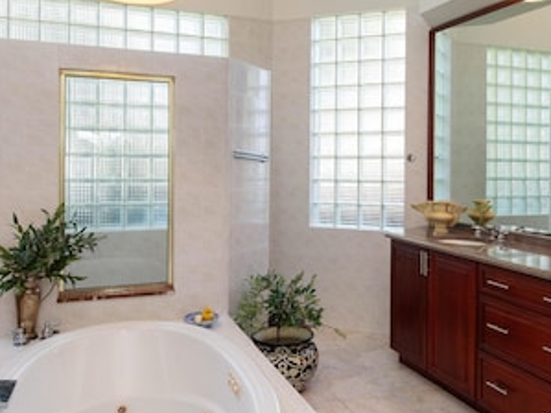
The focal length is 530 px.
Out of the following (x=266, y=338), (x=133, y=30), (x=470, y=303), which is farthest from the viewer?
(x=133, y=30)

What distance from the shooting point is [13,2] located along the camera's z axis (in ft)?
13.0

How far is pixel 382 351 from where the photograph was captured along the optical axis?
3922 mm

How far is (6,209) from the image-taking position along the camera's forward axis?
9.71ft

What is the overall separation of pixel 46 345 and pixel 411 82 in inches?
117

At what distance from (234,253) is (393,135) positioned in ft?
5.31

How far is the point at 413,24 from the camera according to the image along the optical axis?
3.92 meters

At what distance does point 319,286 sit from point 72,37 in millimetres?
2744

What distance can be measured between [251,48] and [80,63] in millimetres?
1777

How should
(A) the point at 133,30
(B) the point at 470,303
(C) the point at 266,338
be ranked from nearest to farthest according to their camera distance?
(B) the point at 470,303 < (C) the point at 266,338 < (A) the point at 133,30

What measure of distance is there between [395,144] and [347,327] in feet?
5.01

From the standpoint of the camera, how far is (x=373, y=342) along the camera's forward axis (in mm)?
4112

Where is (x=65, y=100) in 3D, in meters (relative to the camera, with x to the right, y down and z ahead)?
(-1.16, -0.60, 3.05)

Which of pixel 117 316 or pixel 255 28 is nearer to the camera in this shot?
pixel 117 316

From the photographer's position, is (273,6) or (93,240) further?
(273,6)

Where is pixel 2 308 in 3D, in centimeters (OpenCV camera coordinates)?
(-141, 52, 295)

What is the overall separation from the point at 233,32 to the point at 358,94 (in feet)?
3.89

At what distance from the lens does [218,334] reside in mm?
2873

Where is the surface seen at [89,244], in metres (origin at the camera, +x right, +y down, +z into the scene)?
(-1.03, 0.20, 3.12)

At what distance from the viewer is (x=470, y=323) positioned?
286 cm

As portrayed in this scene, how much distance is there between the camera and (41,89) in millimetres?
2983

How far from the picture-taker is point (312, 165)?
4420 mm

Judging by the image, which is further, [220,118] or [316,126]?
[316,126]
